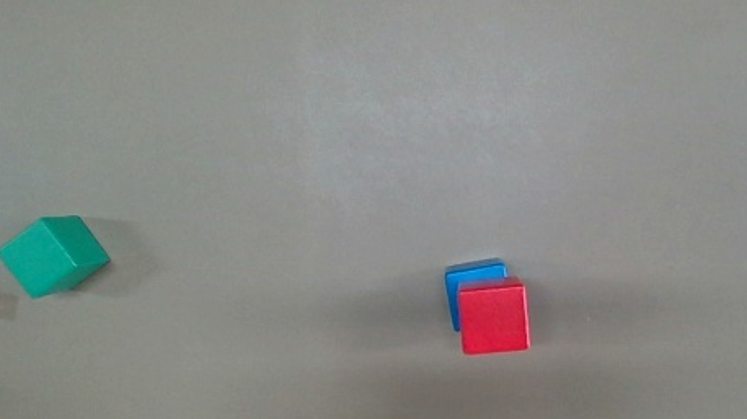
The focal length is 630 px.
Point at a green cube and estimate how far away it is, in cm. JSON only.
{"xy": [53, 255], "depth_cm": 50.7}
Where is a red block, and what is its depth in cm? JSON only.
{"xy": [496, 317], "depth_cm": 45.7}
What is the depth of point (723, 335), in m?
0.56
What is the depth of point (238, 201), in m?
0.55
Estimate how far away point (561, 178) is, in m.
0.55
